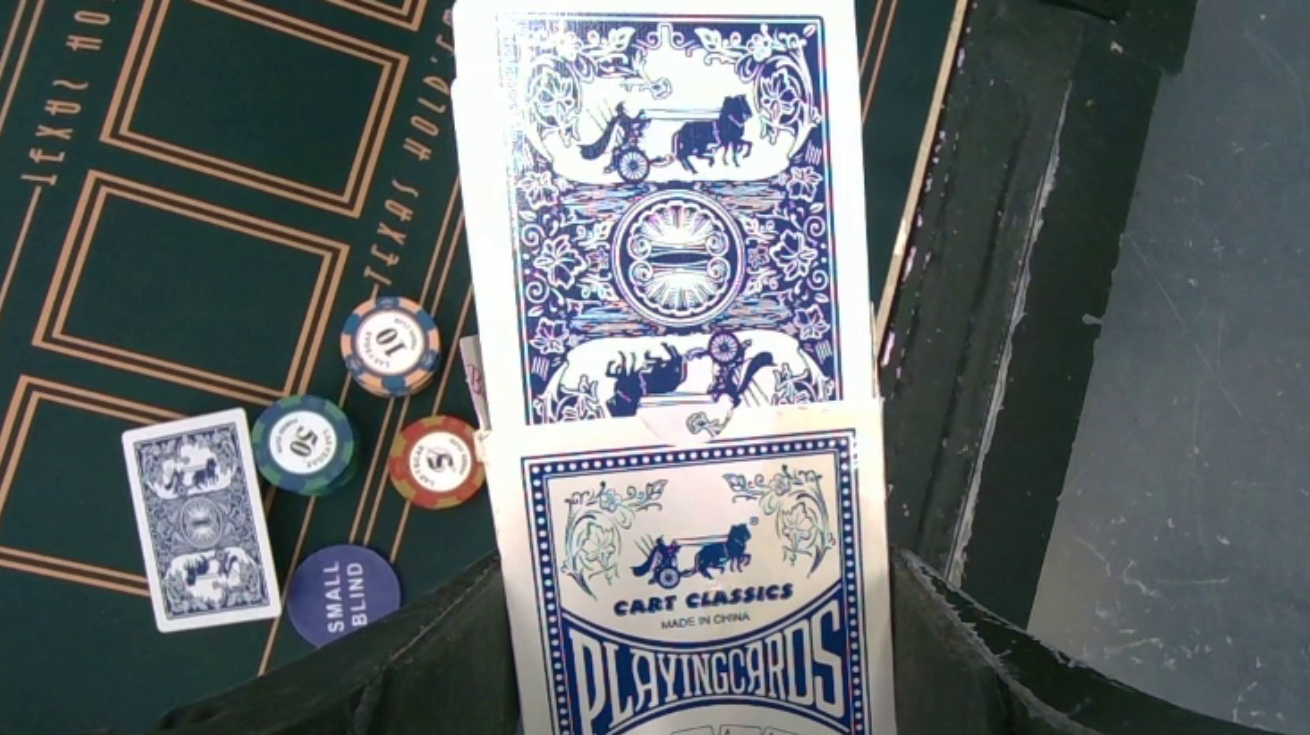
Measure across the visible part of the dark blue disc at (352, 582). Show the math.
Actual size ≈ 4.7 cm
Opposite edges: (288, 615), (389, 564)
Size in the image = √((389 − 288)² + (615 − 564)²) = 113 px
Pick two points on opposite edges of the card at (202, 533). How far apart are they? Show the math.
Actual size ≈ 8.7 cm
Opposite edges: (182, 420), (219, 624)
Size in the image = √((219 − 182)² + (624 − 420)²) = 207 px
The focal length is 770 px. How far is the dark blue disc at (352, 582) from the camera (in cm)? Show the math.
Depth = focal length × actual size ÷ size in the image = 770 × 4.7 ÷ 113 = 32.0 cm
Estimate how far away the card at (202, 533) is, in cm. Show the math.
Depth = focal length × actual size ÷ size in the image = 770 × 8.7 ÷ 207 = 32.4 cm
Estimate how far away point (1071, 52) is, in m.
0.41
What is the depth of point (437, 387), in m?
0.35
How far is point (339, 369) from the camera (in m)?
0.34
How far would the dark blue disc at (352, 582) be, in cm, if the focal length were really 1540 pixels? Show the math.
Depth = focal length × actual size ÷ size in the image = 1540 × 4.7 ÷ 113 = 64.1 cm
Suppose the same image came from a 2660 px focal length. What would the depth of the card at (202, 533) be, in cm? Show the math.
Depth = focal length × actual size ÷ size in the image = 2660 × 8.7 ÷ 207 = 111.8 cm
